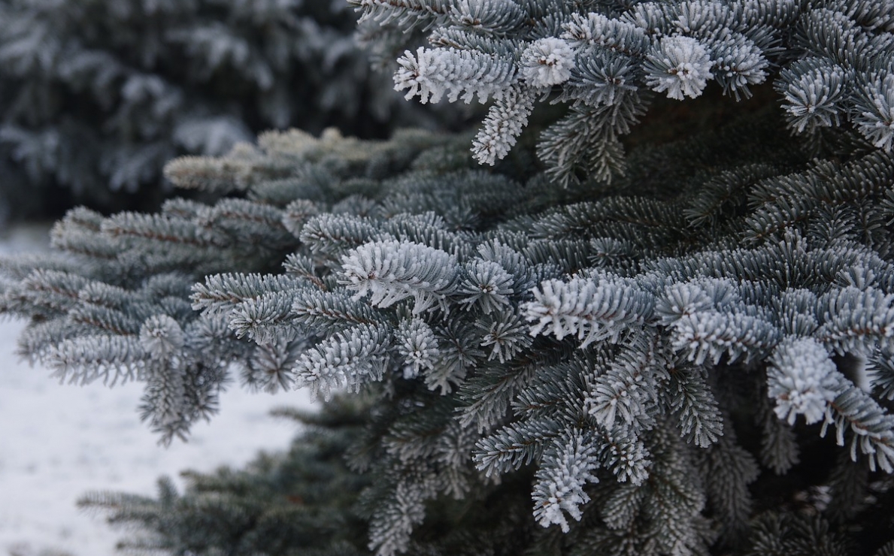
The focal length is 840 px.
the bright white branch tip @ (453, 74) width estimate - 3.6 cm
width of the frosted conifer sprig @ (401, 273) in scene - 4.2 cm
